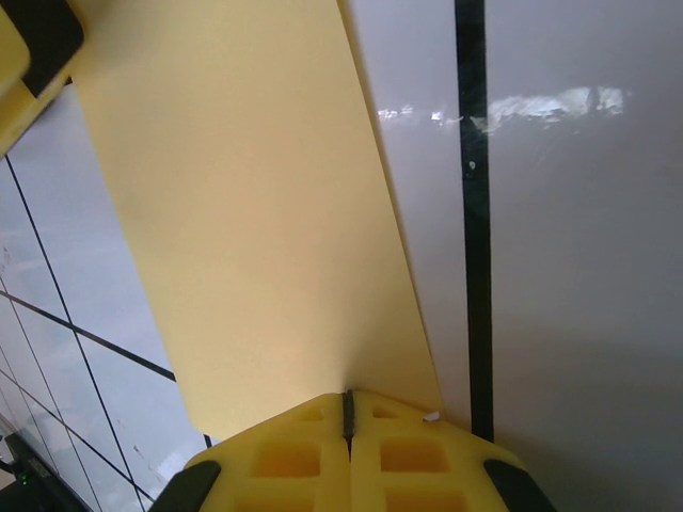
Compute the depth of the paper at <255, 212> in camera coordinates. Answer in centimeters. 9.1 centimeters.
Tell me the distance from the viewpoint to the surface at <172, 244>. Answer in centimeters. 11.7 centimeters.
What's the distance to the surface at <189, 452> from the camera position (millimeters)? 165 millimeters.
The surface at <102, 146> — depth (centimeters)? 12.2 centimeters.
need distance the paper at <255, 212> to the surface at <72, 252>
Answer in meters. 0.117 meters.
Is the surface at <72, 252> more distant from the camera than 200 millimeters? No.
